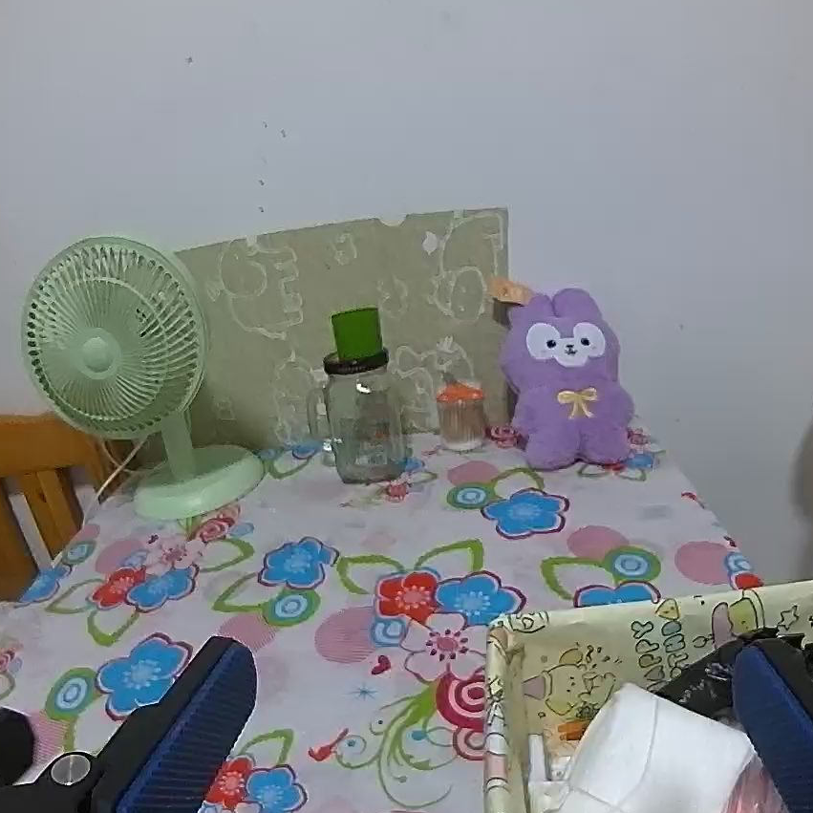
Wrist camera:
Question: If you cropped inward from the right edge of this photo, which would be cut off first, the green desk fan or the purple plush bunny?
Answer: the purple plush bunny

Question: To move the green desk fan farther from the middle of the picture, which way would it have to go, left or right?
Answer: left

Question: Suppose the green lid slid a tiny bit right within the picture. Would its on-screen distance from the purple plush bunny grow?
Answer: no

Question: For the white roll and the green desk fan to be equally far from the camera by moving only the green desk fan, should the green desk fan go toward the camera or away from the camera?
Answer: toward the camera

Question: For the green lid to have a smaller x coordinate than the white roll, which way must the x-axis increase across the image: right or left?
Answer: right

Question: Which vertical edge of the picture, left or right, is nearest to the white roll?
Answer: right

